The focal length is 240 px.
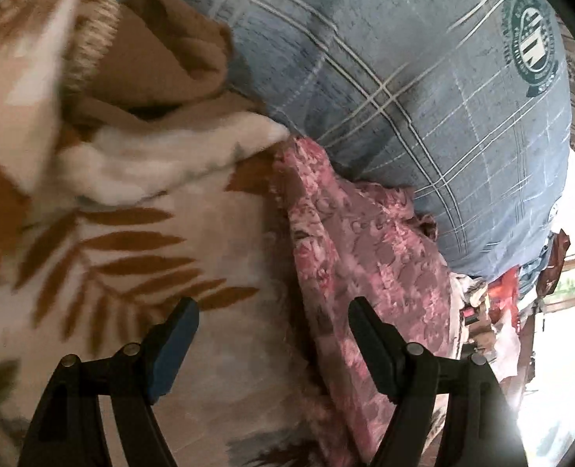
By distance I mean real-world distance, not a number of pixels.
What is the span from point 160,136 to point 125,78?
44mm

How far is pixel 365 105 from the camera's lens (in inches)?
6.67

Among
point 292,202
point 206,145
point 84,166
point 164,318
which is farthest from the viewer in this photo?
point 292,202

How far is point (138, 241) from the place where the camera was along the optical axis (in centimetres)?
11.5

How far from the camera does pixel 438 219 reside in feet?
1.045

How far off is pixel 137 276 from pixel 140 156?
2.51 inches

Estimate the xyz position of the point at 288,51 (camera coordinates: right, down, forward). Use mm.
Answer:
(2, -121, 127)

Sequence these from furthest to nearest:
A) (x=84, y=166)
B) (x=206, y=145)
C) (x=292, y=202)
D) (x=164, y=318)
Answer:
(x=292, y=202) → (x=206, y=145) → (x=164, y=318) → (x=84, y=166)

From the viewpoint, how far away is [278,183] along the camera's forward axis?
18.0 centimetres

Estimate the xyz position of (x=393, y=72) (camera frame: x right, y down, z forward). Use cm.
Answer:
(8.3, -12.3, 14.3)

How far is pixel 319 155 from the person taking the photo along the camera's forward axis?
0.192 meters

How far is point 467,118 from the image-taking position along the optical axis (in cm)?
17.5

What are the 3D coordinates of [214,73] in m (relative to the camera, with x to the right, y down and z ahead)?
(-0.040, -0.092, 0.113)

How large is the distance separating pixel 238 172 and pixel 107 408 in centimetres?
17.5

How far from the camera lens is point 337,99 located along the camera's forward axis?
0.165 meters

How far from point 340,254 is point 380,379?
129 millimetres

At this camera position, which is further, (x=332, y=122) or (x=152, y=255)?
(x=332, y=122)

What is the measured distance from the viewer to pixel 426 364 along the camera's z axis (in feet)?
0.205

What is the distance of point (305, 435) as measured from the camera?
0.138 m

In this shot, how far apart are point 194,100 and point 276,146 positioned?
0.287ft

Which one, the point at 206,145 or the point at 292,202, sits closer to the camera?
the point at 206,145

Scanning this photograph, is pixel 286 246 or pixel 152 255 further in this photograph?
pixel 286 246

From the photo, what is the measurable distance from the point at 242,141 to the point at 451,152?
223mm
